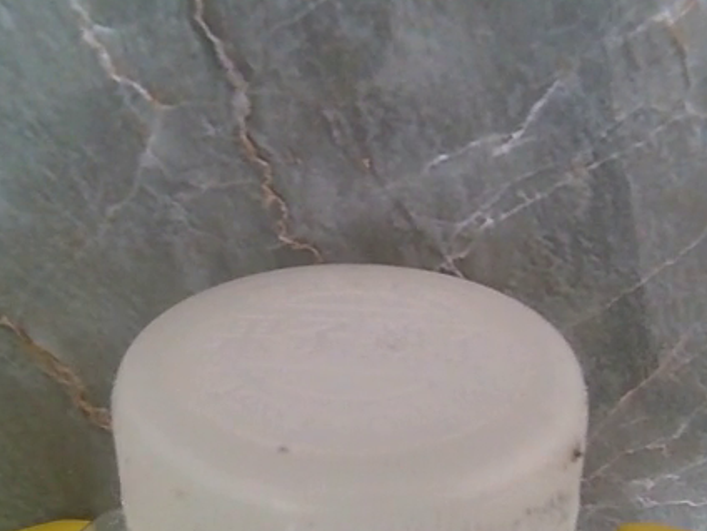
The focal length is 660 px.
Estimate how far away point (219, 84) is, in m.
0.07
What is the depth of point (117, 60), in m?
0.07
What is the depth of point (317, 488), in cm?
6.0
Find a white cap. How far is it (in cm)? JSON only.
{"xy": [350, 438], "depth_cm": 6.3}
